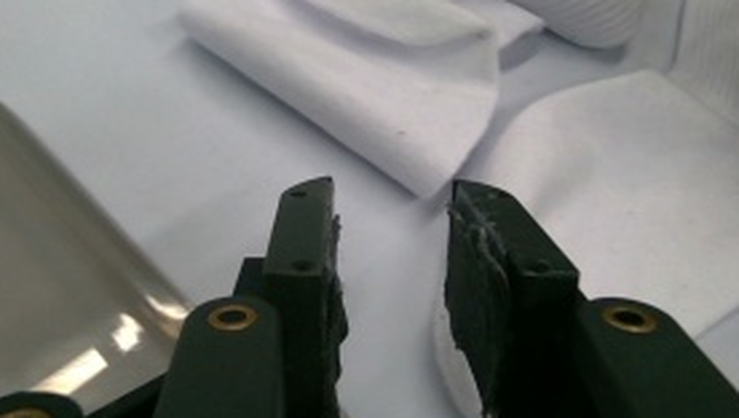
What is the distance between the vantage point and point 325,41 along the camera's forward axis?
179mm

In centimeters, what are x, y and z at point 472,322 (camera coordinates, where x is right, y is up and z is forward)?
(1.6, -1.8, 9.1)

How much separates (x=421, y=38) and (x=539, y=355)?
5.01 inches

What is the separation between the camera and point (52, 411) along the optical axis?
5.8cm

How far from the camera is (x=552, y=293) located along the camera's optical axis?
2.95 inches

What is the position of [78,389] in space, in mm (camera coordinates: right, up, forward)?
(-55, -34, 105)

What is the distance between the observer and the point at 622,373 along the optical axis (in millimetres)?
61

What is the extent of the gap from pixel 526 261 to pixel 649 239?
125mm

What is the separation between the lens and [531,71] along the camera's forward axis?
21.1 cm

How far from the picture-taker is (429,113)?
6.68 inches

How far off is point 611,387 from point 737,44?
27.0 cm

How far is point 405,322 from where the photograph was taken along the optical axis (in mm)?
139

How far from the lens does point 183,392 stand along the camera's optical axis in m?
0.059

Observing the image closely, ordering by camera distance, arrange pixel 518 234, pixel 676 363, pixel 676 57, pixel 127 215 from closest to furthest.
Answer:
pixel 676 363, pixel 518 234, pixel 127 215, pixel 676 57

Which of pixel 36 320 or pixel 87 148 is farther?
pixel 87 148

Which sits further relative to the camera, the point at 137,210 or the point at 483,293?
the point at 137,210

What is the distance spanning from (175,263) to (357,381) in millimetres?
48

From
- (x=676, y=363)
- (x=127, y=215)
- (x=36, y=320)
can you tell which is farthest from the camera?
(x=127, y=215)

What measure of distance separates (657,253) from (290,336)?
5.61 inches

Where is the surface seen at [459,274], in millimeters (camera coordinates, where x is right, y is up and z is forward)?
(15, -11, 98)

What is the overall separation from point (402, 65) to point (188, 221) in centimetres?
8.4

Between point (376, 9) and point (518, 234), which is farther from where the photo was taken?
point (376, 9)

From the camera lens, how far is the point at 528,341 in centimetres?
7.7
